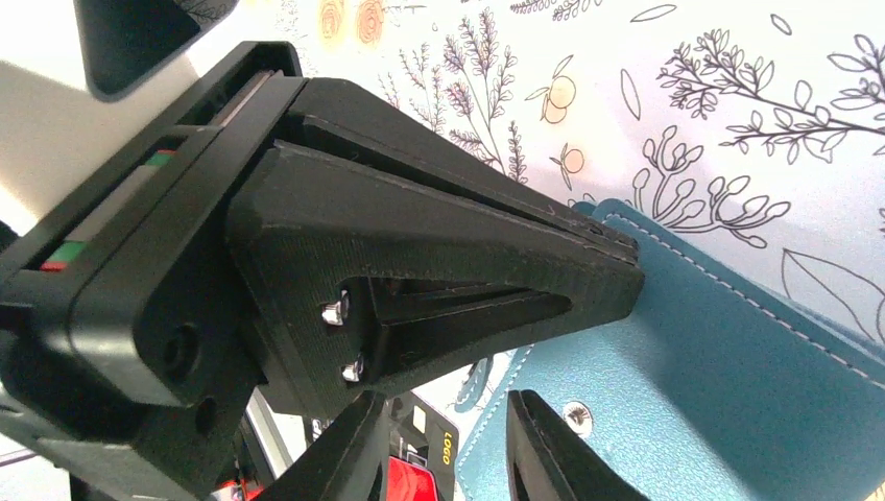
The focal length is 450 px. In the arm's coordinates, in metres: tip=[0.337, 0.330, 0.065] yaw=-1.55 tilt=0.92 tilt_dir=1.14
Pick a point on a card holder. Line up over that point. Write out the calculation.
Card holder: at (726, 385)
Where the gripper would land: (578, 367)
Gap right in the picture ≈ 0.038 m
Gap up in the picture ≈ 0.006 m (measured in the arm's xy plane; from this camera angle, the point appears below the landing spot)
Picture right, in the arm's axes = (cos(yaw), sin(yaw)) = (cos(-1.55), sin(-1.55)) = (0.021, -1.000)
Picture up, in the arm's axes = (-sin(yaw), cos(yaw)) = (1.000, 0.021)
Move = gap right * picture right + gap up * picture up = 0.038 * (0.021, -1.000) + 0.006 * (1.000, 0.021) = (0.007, -0.038) m
New position = tip + move = (0.337, 0.330) + (0.007, -0.038) = (0.344, 0.292) m
Length of the move = sqrt(0.007^2 + (-0.038)^2) = 0.039 m
Lined up before moving (within 0.02 m)? 0.039 >= 0.02, so no
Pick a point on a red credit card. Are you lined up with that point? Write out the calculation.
Red credit card: at (413, 475)
Where the gripper would land: (578, 367)
Gap right in the picture ≈ -0.096 m
Gap up in the picture ≈ -0.080 m
Picture right, in the arm's axes = (cos(yaw), sin(yaw)) = (cos(-1.55), sin(-1.55)) = (0.021, -1.000)
Picture up, in the arm's axes = (-sin(yaw), cos(yaw)) = (1.000, 0.021)
Move = gap right * picture right + gap up * picture up = -0.096 * (0.021, -1.000) + (-0.080) * (1.000, 0.021) = (-0.082, 0.094) m
New position = tip + move = (0.337, 0.330) + (-0.082, 0.094) = (0.255, 0.424) m
Length of the move = sqrt((-0.082)^2 + 0.094^2) = 0.125 m
Lined up (within 0.02 m)? 0.125 >= 0.02, so no
